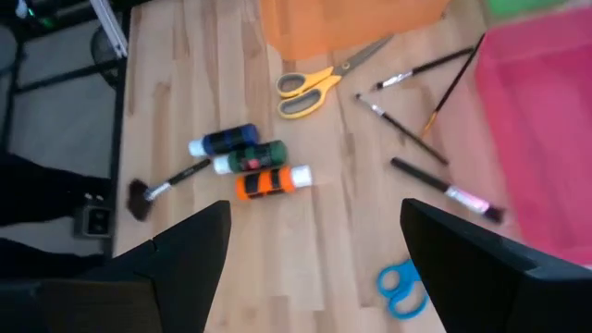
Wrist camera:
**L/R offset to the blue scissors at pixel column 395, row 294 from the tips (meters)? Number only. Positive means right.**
0.106

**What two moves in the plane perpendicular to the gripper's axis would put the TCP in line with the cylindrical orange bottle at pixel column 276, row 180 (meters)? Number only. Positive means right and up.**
[-0.035, -0.103]

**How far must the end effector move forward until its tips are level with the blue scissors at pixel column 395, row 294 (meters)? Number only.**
0.176

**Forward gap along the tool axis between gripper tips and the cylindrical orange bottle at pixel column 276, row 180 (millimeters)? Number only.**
265

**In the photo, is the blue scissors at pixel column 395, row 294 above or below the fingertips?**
below

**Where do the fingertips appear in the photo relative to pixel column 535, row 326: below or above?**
above

